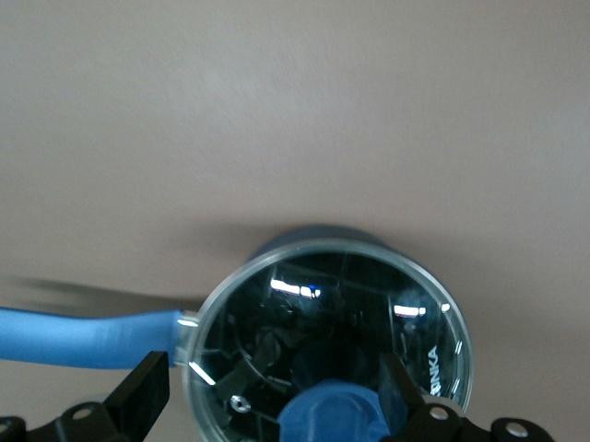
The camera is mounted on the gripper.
(1) When you look at this photo, can you tell me which of the two, the spot at (82,145) or the blue knob @ (332,417), is positioned farther away from the camera that took it?
Solution: spot at (82,145)
(2) Work out how far the spot at (474,250) is from the camera's viewpoint. Use cm. No need to be exact. Just the number.
Solution: 29
(3) depth from camera for the spot at (496,118)
Use cm. No need to be exact. Just the number.
Solution: 27
